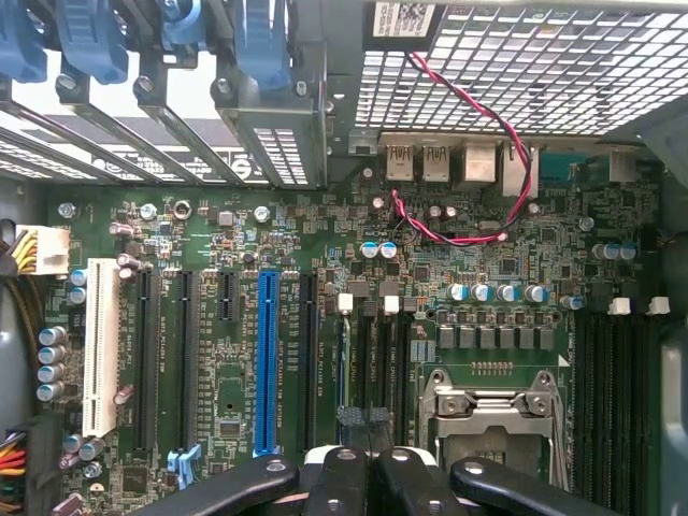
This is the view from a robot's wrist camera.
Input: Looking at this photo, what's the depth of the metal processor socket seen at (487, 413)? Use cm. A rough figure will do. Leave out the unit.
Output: 21
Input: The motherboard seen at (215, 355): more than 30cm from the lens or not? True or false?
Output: false
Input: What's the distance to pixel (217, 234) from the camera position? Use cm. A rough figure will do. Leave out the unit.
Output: 22
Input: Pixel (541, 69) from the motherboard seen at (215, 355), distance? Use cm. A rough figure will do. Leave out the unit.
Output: 19
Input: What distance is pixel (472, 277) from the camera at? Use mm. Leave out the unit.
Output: 223
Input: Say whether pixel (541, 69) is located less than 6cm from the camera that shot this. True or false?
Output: false
